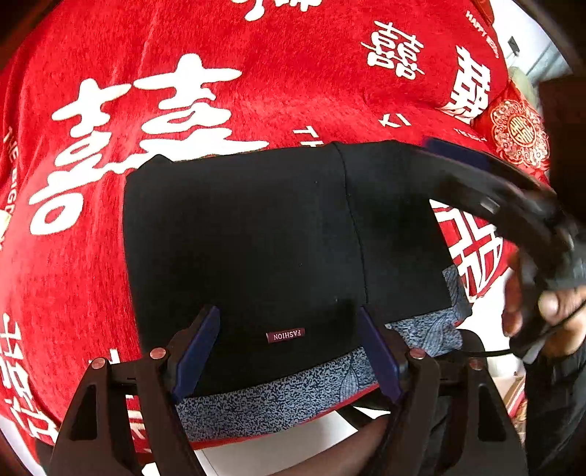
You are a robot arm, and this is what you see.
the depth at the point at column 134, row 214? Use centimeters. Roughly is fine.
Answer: 13cm.
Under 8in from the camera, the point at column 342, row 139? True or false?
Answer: false
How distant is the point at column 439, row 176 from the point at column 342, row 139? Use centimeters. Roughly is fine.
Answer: I get 26cm.
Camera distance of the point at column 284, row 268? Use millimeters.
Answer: It's roughly 139mm from the lens.
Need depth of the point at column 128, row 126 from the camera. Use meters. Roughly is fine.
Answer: The point at column 128, row 126 sits about 0.24m away.
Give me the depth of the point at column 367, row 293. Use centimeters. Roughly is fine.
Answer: Depth: 15cm.
